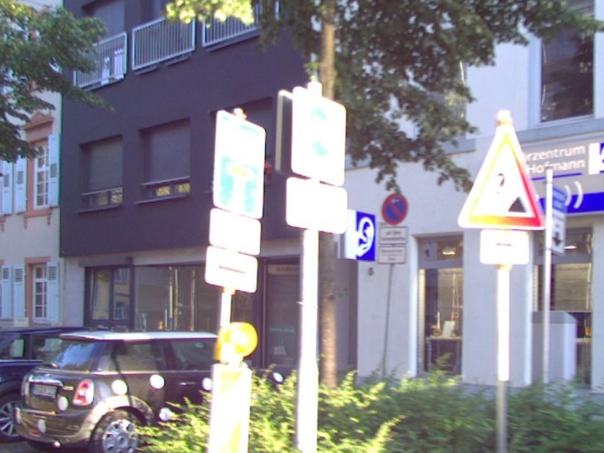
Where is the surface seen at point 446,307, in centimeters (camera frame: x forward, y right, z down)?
(1483, 299, 163)

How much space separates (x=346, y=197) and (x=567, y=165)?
599 cm

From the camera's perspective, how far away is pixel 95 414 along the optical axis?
7.41 m

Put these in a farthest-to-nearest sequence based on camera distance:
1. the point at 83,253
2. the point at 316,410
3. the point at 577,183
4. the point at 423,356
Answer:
1. the point at 83,253
2. the point at 423,356
3. the point at 577,183
4. the point at 316,410

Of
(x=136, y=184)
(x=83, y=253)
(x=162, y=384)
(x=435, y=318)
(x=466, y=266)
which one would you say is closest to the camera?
(x=162, y=384)

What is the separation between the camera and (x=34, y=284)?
2116 cm

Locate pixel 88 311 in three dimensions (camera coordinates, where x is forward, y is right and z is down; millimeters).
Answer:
(18933, -5416, 2138)

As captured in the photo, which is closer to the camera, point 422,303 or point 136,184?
point 422,303

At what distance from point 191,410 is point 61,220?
13961 mm

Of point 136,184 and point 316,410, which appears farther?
point 136,184

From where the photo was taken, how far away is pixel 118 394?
766 centimetres

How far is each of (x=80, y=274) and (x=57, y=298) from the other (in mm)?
1160

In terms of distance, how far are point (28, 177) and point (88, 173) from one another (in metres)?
3.22

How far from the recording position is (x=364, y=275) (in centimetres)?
1310

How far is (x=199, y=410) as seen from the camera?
22.1ft

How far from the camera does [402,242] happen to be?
922 cm

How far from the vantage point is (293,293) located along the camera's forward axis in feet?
54.1

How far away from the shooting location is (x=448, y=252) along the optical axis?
40.9ft

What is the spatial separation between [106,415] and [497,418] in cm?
401

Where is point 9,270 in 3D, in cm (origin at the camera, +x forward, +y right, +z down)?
(2163, -839, 127)

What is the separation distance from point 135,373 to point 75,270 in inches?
478

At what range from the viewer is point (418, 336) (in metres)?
12.5
